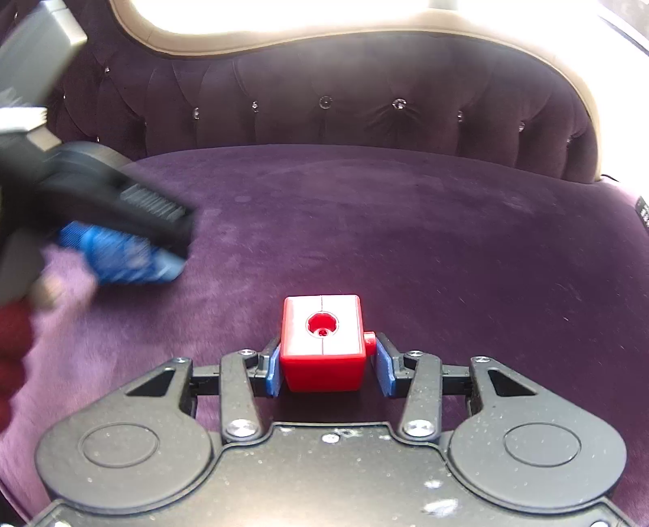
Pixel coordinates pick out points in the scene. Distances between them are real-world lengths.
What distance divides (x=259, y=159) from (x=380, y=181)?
0.463ft

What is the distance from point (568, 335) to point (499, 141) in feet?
0.966

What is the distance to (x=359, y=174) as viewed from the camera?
292mm

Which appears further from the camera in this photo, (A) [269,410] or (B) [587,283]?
(B) [587,283]

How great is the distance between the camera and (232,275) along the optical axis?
0.191 m

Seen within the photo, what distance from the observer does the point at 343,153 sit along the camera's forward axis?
33.2 cm

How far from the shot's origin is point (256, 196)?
262 mm

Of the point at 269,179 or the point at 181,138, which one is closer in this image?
the point at 269,179

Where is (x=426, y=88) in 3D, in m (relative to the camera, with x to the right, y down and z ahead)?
(0.119, -0.227, 0.324)

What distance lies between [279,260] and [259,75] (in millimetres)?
293

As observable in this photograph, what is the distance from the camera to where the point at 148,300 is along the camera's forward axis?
17.4 centimetres

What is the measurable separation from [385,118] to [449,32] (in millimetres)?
163

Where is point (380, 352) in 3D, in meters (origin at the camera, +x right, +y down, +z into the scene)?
(0.018, 0.032, 0.109)

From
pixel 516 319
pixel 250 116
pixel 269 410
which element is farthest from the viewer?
pixel 250 116

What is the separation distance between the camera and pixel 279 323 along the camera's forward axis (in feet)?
0.541

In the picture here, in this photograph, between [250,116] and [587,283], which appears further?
[250,116]

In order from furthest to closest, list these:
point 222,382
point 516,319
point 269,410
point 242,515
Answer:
point 516,319, point 269,410, point 222,382, point 242,515

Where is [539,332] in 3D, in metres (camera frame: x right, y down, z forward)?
(0.131, 0.042, 0.156)

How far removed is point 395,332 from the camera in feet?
0.529

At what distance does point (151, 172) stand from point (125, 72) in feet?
0.679

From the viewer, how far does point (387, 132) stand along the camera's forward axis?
0.352 metres

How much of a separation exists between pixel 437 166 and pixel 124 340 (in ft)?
1.101

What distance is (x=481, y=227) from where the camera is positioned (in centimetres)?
23.1
